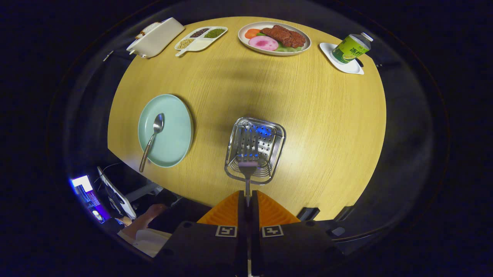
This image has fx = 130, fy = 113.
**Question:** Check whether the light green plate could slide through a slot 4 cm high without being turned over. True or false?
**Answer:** true

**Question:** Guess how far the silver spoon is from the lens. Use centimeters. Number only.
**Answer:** 27.6

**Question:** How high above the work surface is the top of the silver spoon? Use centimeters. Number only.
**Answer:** 1.8

